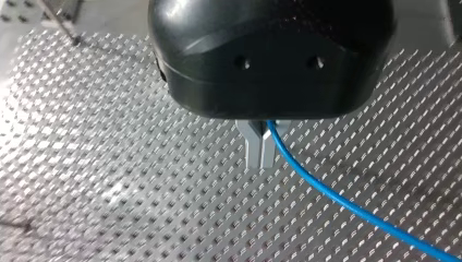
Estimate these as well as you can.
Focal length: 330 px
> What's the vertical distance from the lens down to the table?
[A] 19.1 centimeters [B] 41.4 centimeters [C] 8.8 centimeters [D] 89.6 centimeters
[B]
